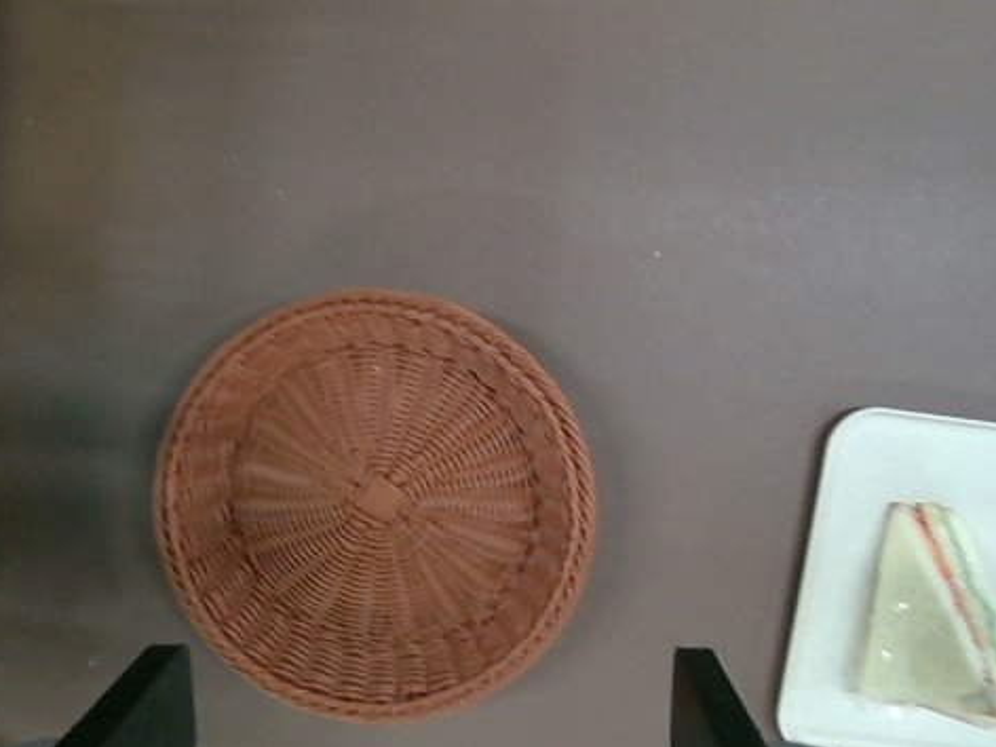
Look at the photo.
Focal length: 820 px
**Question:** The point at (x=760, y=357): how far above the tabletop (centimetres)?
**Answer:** approx. 0.0 centimetres

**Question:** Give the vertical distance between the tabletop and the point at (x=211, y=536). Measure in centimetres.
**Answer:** approx. 2.6 centimetres

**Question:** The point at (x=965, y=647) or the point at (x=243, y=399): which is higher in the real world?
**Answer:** the point at (x=965, y=647)

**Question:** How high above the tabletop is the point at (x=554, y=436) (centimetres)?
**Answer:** approx. 4.6 centimetres

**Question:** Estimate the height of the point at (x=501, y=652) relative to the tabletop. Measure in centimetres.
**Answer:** approx. 4.7 centimetres

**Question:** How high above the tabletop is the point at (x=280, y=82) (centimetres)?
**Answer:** approx. 0.0 centimetres

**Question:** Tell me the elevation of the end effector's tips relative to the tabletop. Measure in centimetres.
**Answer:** approx. 42.3 centimetres

